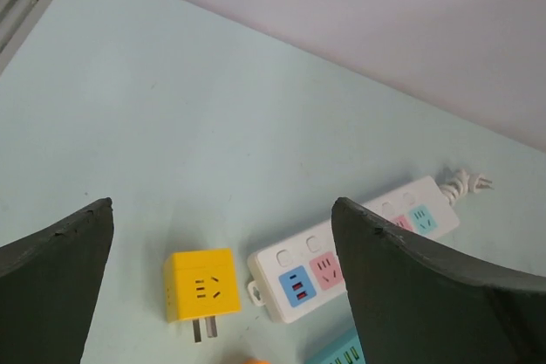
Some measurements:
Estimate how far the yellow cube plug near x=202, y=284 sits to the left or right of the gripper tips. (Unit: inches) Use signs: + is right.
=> -0.7
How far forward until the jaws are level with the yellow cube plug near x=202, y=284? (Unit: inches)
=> 2.0
